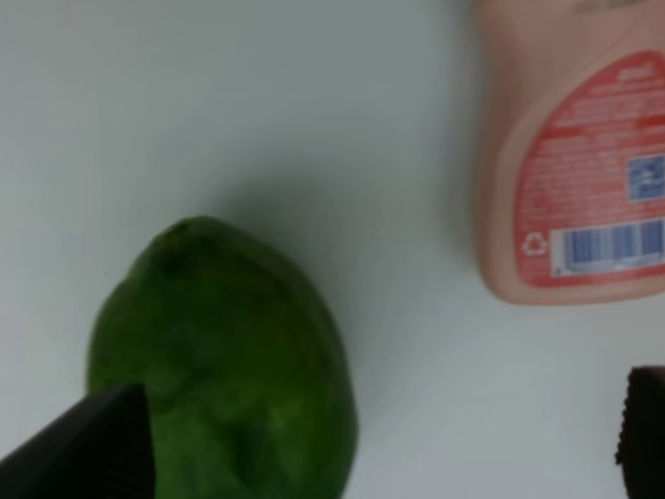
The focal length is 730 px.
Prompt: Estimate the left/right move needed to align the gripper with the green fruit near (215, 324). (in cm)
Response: Left by 3.7 centimetres

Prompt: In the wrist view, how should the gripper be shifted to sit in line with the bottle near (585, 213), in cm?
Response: Right by 4.8 centimetres and up by 0.7 centimetres

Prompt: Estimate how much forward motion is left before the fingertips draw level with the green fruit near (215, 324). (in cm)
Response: 3.3 centimetres

